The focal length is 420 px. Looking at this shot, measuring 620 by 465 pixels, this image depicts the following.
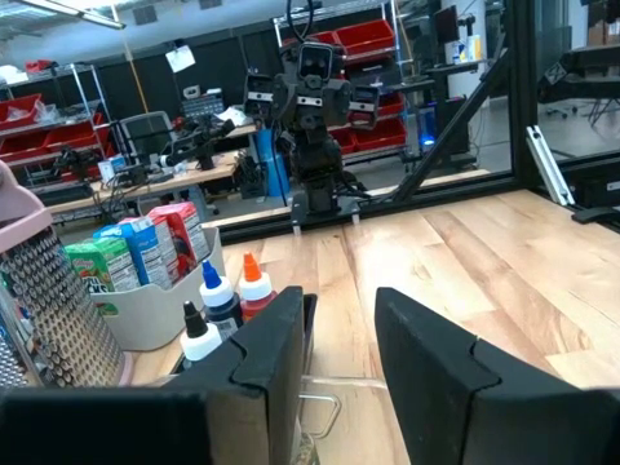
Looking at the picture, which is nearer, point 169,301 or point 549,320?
point 549,320

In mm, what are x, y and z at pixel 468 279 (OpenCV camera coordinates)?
(185, 55, 492)

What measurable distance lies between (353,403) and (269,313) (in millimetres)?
285

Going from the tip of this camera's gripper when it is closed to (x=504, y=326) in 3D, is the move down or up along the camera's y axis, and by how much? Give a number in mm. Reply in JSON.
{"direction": "down", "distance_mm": 69}

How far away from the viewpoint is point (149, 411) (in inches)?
1.34

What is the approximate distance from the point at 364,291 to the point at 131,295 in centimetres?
26.9

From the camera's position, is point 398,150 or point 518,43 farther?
point 398,150

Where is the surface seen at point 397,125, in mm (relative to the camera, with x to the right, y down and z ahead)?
(984, -1205, 4758)

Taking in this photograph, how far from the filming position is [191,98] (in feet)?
15.32

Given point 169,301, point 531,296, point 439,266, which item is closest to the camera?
point 531,296

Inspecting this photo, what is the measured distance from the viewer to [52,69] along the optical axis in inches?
175.14

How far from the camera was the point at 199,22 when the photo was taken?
178.16 inches

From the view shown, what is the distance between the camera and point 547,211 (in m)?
0.64

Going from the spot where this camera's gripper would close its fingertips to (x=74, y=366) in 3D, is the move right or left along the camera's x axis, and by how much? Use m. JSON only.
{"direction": "left", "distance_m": 0.220}

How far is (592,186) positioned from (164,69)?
471.9cm

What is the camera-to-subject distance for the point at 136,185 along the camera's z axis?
7.068 ft

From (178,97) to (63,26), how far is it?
1.41m

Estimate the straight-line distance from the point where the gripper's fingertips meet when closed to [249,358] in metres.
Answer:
0.05

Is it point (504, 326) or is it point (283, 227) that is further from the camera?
point (283, 227)

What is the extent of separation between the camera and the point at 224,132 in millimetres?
2392

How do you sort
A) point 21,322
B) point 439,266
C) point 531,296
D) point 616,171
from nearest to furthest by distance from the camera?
point 21,322, point 531,296, point 439,266, point 616,171

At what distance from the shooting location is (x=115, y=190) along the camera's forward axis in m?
2.10

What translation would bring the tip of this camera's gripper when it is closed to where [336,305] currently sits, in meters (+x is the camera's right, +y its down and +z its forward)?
(0.023, 0.066, 0.387)

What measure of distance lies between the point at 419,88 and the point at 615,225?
367.6 centimetres

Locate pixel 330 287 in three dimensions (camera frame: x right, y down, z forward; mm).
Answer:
(26, 71, 544)

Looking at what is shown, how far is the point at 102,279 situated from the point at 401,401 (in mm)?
457

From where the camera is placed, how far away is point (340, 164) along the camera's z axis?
0.75 metres
